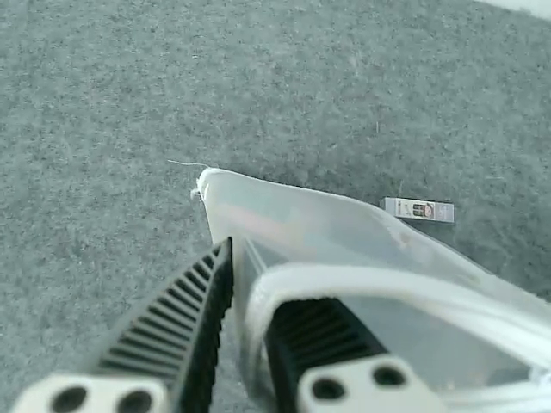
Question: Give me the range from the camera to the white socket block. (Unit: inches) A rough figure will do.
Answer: No white socket block in view

Question: Is a small box visible? (Y/N)
Answer: Y

